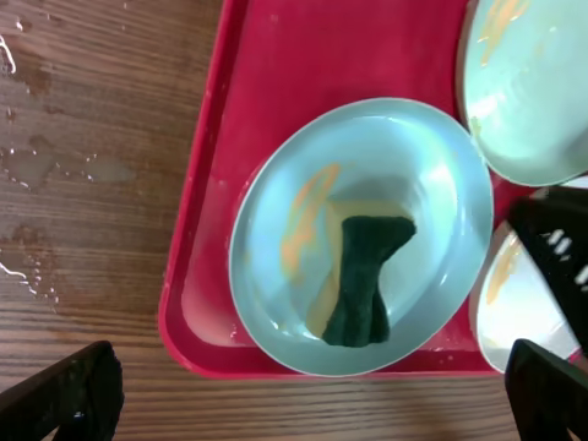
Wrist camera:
- fingertip plane to the red tray at pixel x=311, y=55: 162 mm
